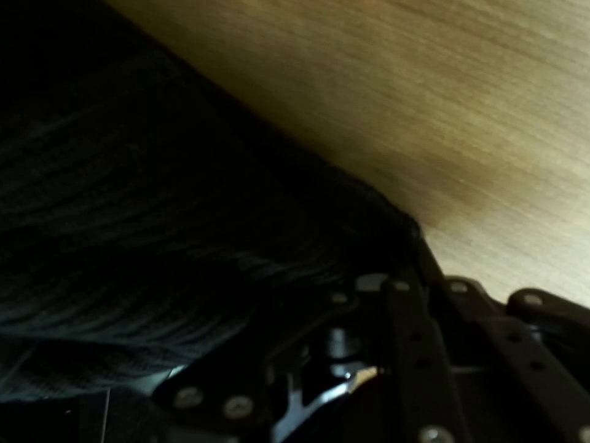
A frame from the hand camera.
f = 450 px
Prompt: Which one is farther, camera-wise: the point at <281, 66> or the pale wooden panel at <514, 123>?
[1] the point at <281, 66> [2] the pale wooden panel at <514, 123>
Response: [1]

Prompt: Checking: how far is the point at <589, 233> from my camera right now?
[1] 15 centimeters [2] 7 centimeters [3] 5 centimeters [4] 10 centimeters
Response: [1]

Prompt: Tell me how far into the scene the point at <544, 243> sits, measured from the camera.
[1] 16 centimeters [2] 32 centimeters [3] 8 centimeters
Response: [1]

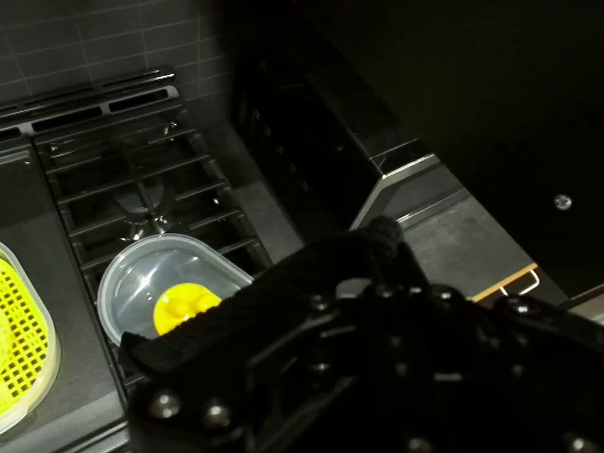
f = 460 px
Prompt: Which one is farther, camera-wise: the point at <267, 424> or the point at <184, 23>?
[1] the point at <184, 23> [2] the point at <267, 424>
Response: [1]

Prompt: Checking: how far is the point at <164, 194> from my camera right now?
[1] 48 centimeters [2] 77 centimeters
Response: [2]

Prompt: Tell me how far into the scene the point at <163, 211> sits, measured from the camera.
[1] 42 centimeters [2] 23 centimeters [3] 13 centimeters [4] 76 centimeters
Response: [4]

